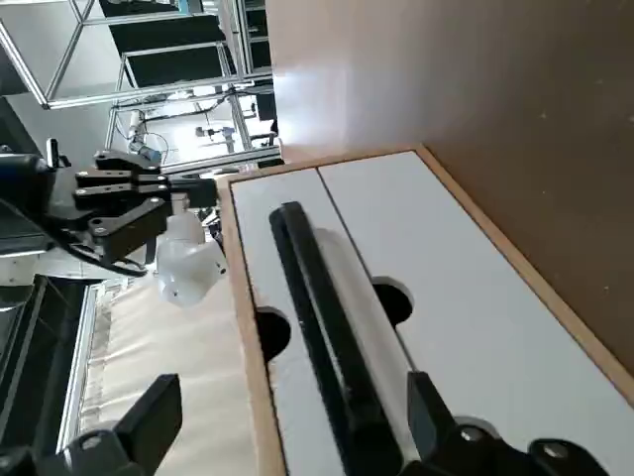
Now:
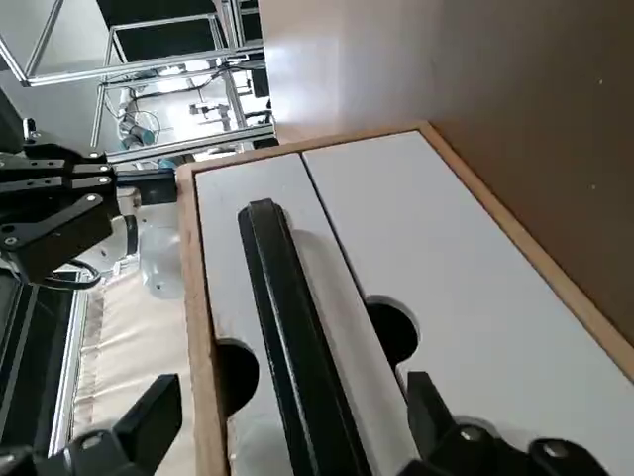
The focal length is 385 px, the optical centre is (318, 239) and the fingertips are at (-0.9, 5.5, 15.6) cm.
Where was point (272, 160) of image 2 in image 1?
[293, 173]
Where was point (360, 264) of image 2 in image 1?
[367, 255]
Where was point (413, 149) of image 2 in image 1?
[409, 167]
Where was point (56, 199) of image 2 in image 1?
[128, 202]
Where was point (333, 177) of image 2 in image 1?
[344, 188]
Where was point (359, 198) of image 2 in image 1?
[365, 205]
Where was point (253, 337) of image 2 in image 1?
[285, 307]
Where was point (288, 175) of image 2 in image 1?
[307, 185]
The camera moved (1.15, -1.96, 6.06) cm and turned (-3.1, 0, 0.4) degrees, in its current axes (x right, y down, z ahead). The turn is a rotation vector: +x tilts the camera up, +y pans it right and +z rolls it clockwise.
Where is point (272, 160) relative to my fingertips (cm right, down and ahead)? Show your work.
In image 1: (293, 173)
Lens distortion: small
With the camera's turn undone = (293, 173) rotated by (3.1, 0, -0.4) degrees = (292, 152)
Disparity in x = 292 − 272 = 20 px
Pixels from centre = 292 − 318 = -26 px
Depth = (focal length × move right − pixels from centre × move ahead) / disparity = (385 × 1.15 − (-26) × 6.06) / 20 = (442.75 − (-157.56)) / 20 = 600.31 / 20 = 30.0 cm
Right of the camera = (x − centre x) × depth / focal length = (272 − 318) × 30.0 / 385 = -3.6 cm
Down from the camera = (y − centre y) × depth / focal length = (160 − 239) × 30.0 / 385 = -6.2 cm
From the fingertips = (right, down, depth) − fingertips = (-3.6, -6.2, 30.0) − (-0.9, 5.5, 15.6) = (-2.7, -11.7, 14.4) cm
Between the fingers? no
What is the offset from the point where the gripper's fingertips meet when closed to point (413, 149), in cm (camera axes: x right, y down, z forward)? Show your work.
In image 1: (409, 167)
Lens distortion: small
With the camera's turn undone = (409, 167) rotated by (3.1, 0, -0.4) degrees = (409, 145)
Disparity in x = 409 − 413 = -4 px, too small to triangulate
Estimated depth ≈ 29.7 cm
Right of the camera = (x − centre x) × depth / focal length = (413 − 318) × 29.7 / 385 = 7.3 cm
Down from the camera = (y − centre y) × depth / focal length = (149 − 239) × 29.7 / 385 = -6.9 cm
From the fingertips = (right, down, depth) − fingertips = (7.3, -6.9, 29.7) − (-0.9, 5.5, 15.6) = (8.2, -12.4, 14.1) cm
Between the fingers? no
